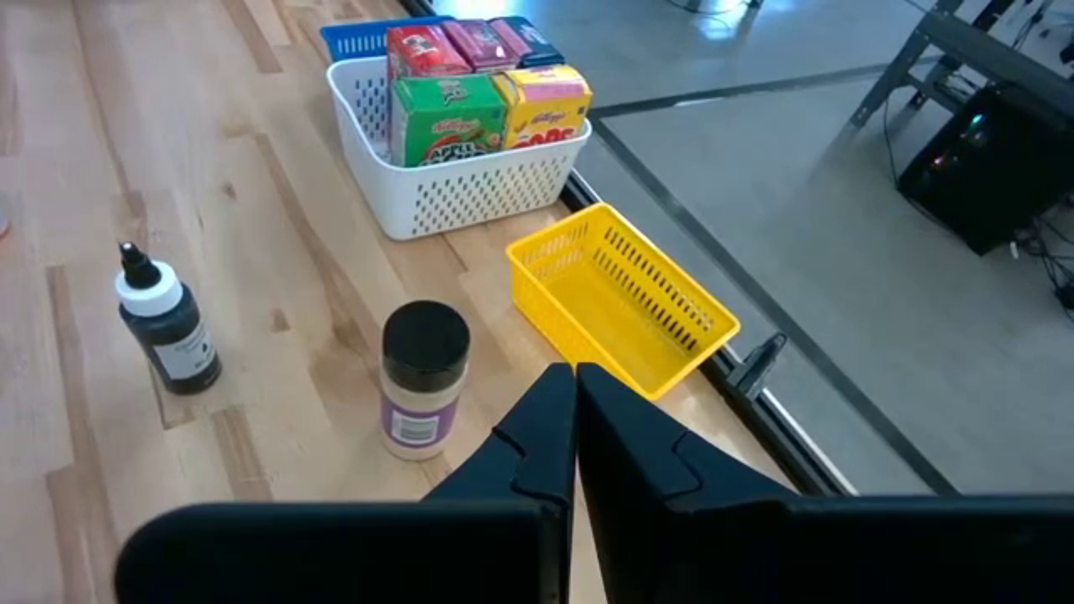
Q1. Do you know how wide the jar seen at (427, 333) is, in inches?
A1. 1.7 inches

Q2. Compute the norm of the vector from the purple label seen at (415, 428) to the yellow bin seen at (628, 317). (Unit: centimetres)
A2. 21.0 centimetres

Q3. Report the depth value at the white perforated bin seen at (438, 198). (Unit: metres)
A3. 0.425 metres

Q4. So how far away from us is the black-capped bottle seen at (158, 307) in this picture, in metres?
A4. 0.280 metres

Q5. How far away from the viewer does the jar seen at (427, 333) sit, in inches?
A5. 11.0 inches

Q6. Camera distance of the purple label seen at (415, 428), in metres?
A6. 0.318 metres

